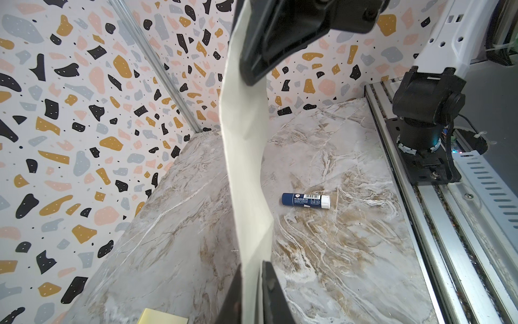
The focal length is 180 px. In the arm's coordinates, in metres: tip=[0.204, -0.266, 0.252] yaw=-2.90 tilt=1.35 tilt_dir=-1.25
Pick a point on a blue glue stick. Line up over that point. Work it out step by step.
Blue glue stick: at (292, 199)
Where the gripper would land: (253, 275)
Gap right in the image ≈ 0.009 m
Gap up in the image ≈ 0.222 m
Image right, in the arm's axes = (cos(yaw), sin(yaw)) = (cos(-2.90), sin(-2.90)) = (-0.971, -0.239)
Image up, in the arm's axes = (-sin(yaw), cos(yaw)) = (0.239, -0.971)
Move = gap right * image right + gap up * image up = 0.009 * (-0.971, -0.239) + 0.222 * (0.239, -0.971) = (0.044, -0.218) m
Target = tip + move = (0.204, -0.266) + (0.044, -0.218) = (0.248, -0.484) m
Distance to move = sqrt(0.044^2 + (-0.218)^2) = 0.222 m
Lined up before moving (within 0.02 m)? 0.222 >= 0.02, so no
